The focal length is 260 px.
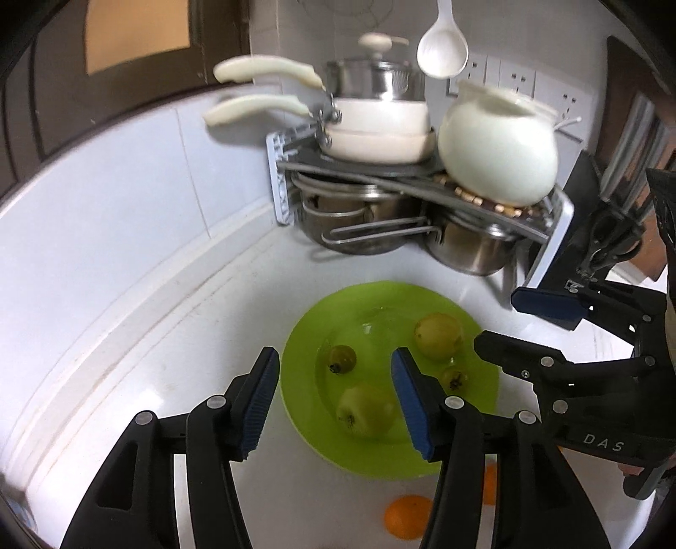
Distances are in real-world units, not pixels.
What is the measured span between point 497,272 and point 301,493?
1.275ft

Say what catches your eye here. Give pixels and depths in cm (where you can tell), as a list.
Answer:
- white spoon [442,51]
- small fruit [342,359]: 23.3 cm
- rack [545,249]: 21.4 cm
- white counter [169,338]: 27.6 cm
- large fruit [438,336]: 22.8 cm
- white jar [499,148]: 18.9 cm

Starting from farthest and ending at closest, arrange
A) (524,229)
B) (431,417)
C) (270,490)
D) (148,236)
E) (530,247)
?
(530,247), (148,236), (524,229), (270,490), (431,417)

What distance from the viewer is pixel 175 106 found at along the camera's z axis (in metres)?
0.207

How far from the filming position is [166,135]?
0.216m

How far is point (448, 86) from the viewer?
31.1 centimetres

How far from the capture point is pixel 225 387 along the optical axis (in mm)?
237

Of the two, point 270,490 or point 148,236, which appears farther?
point 148,236

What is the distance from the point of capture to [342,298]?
29.7 cm

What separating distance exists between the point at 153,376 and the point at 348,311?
0.806ft

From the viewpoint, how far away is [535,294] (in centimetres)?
13.7

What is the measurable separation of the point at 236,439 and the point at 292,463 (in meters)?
0.160

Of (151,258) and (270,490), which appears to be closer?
(270,490)

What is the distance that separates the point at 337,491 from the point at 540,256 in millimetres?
313

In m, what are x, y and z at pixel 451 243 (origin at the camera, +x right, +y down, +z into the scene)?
(0.161, -0.059, 0.333)

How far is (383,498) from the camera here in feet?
0.527

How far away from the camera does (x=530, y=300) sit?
0.461ft

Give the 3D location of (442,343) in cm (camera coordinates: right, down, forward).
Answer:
(10.0, 5.4, 22.7)
